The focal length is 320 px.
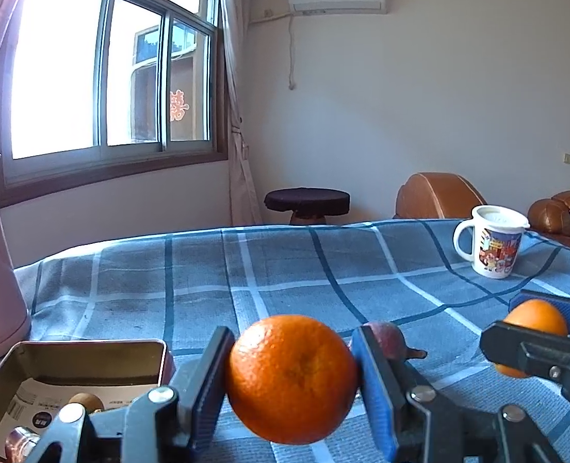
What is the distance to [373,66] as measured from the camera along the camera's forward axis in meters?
2.212

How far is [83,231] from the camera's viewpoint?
3.707 feet

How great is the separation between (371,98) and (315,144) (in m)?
0.598

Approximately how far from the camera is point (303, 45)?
7.557 ft

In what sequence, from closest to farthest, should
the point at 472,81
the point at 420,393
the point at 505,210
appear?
the point at 420,393 → the point at 505,210 → the point at 472,81

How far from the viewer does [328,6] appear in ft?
6.865

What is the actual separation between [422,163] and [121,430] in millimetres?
2583

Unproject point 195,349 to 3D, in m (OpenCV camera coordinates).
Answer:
(-0.084, 0.110, 0.272)

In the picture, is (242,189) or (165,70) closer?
(165,70)

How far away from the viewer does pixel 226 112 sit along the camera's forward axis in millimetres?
2296

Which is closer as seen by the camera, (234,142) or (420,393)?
(420,393)

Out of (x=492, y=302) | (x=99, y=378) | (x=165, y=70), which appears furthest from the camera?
(x=165, y=70)

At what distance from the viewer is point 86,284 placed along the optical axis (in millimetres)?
346

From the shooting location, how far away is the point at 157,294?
0.352 meters

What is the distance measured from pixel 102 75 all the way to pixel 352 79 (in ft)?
6.030

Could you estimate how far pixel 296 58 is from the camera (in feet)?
7.697

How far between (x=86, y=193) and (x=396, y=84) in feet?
7.375

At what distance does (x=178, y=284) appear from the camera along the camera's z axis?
0.365 m

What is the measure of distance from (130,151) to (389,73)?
1.963 metres

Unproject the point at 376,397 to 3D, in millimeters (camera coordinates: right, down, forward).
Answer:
(26, 47, 78)

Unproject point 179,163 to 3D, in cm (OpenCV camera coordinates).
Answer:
(-63.5, -41.4, 180.0)

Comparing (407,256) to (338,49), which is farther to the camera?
(338,49)

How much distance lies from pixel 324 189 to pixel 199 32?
154.6 cm
